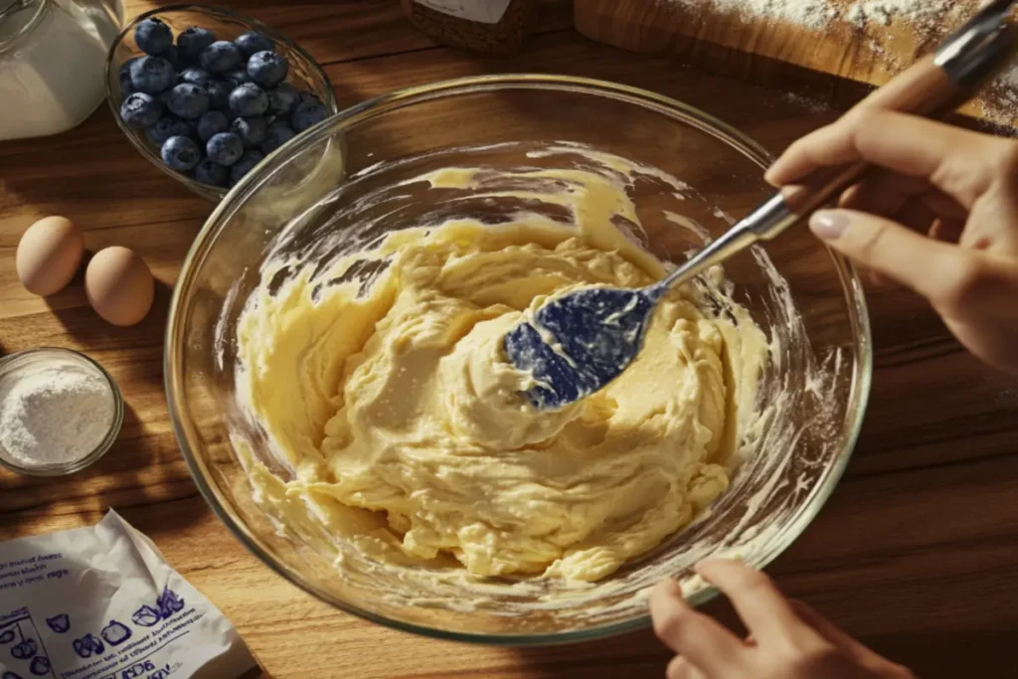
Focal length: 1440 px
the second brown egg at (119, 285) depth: 81.6cm
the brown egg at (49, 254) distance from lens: 82.4cm
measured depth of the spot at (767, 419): 75.2cm
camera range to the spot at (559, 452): 75.4cm
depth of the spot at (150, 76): 82.5cm
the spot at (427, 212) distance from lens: 81.3cm
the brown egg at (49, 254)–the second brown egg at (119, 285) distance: 4.6cm
